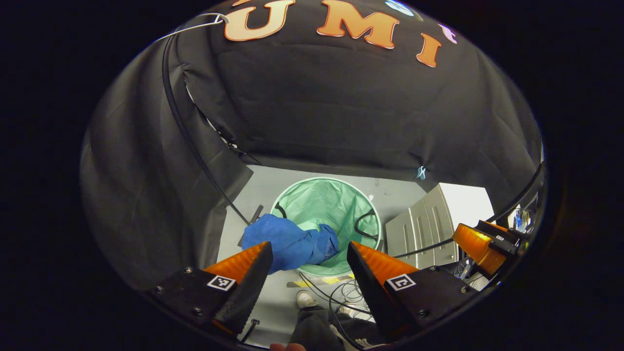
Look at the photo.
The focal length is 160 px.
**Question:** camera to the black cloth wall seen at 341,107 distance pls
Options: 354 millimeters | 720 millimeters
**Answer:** 720 millimeters

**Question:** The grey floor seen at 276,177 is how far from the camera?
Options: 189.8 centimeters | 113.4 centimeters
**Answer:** 113.4 centimeters

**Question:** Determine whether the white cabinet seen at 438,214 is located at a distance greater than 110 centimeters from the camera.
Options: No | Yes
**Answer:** No

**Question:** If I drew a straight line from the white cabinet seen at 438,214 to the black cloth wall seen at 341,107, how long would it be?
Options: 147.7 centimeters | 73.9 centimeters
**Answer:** 73.9 centimeters

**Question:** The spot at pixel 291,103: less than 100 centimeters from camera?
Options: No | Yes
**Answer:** Yes

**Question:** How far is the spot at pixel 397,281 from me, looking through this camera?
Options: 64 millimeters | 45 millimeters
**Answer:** 64 millimeters

